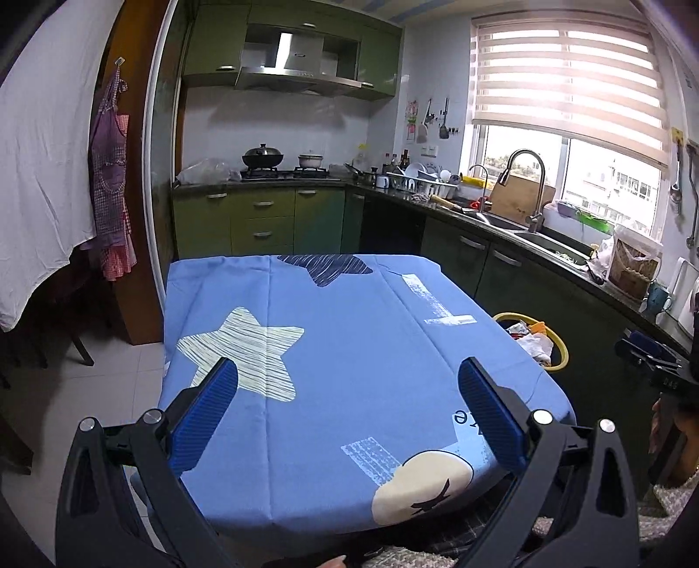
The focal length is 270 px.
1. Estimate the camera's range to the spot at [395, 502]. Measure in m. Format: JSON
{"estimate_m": 0.193}
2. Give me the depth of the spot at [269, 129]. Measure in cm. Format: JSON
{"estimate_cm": 192.1}
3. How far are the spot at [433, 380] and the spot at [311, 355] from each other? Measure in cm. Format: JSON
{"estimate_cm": 17.8}
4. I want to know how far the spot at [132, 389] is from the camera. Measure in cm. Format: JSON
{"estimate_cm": 94.2}
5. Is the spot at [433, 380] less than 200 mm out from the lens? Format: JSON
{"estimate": false}
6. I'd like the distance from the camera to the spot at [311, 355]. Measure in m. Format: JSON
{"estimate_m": 0.377}
